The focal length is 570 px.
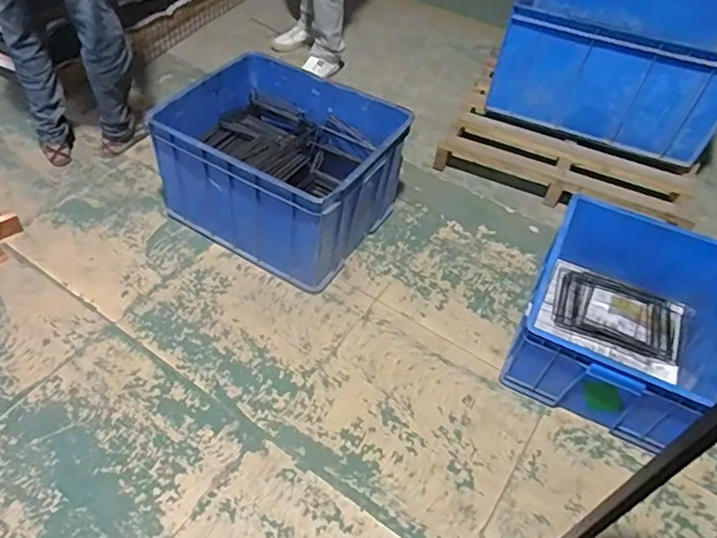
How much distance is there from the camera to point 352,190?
1.411m

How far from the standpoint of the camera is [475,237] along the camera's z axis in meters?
1.784

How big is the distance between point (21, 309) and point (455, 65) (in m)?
1.912

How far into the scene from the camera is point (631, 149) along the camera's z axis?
1.924 meters

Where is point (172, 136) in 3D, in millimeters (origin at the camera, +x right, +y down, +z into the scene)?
(-494, -350, 1466)

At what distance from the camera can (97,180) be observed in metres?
1.784

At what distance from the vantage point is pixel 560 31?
179.3cm

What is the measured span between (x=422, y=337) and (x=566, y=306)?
0.416 meters

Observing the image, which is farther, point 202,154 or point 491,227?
point 491,227

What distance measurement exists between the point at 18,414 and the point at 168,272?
521 mm

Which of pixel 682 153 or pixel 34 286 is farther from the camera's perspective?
pixel 682 153

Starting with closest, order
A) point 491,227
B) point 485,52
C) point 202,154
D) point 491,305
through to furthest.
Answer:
1. point 202,154
2. point 491,305
3. point 491,227
4. point 485,52

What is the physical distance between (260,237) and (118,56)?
0.666m

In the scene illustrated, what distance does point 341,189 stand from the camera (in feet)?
4.511

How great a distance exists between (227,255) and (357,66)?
3.836 ft

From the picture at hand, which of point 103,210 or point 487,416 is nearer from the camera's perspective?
point 487,416

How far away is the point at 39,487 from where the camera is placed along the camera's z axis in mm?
1136

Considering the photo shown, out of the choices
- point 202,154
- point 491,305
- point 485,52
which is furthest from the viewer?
point 485,52

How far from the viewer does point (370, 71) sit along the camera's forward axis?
2369 millimetres

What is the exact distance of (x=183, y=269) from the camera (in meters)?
1.568

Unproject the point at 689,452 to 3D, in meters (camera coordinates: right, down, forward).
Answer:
(0.450, 0.251, 0.824)

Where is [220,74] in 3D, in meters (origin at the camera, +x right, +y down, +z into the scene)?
(-0.414, -0.584, 1.678)

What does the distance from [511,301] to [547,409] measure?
330 mm
